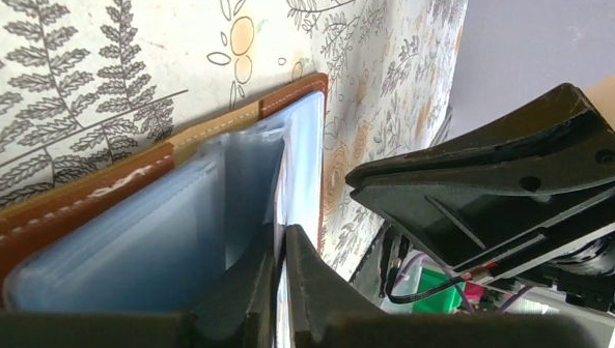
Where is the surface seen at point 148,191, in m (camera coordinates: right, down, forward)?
(-0.033, 0.004, 0.092)

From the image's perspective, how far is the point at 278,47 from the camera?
0.495 ft

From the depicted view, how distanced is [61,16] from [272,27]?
0.078 m

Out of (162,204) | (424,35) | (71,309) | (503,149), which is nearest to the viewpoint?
(71,309)

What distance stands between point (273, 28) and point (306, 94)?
3.2 centimetres

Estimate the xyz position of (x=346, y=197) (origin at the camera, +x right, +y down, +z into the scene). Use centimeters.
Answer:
(2.4, 1.4, 27.5)

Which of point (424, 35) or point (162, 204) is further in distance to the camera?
point (424, 35)

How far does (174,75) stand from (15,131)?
0.041 meters

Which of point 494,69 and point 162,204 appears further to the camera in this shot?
point 494,69

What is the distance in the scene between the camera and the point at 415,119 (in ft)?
1.480

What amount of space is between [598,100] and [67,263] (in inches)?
10.02

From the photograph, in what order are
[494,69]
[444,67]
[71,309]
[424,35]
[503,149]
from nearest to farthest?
[71,309] → [503,149] → [424,35] → [444,67] → [494,69]

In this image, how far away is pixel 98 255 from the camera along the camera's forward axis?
0.248ft

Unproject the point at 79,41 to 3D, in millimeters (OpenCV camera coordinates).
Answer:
(-42, -24, 80)

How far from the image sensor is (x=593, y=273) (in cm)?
29.8

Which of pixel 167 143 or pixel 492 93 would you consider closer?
pixel 167 143

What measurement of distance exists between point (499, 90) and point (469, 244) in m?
0.557

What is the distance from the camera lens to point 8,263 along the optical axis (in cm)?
6.8

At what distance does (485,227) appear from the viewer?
23.2 cm

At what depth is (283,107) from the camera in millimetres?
155

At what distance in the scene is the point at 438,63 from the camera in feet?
1.638

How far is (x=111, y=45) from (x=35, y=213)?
36mm

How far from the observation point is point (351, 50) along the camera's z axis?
0.220 metres
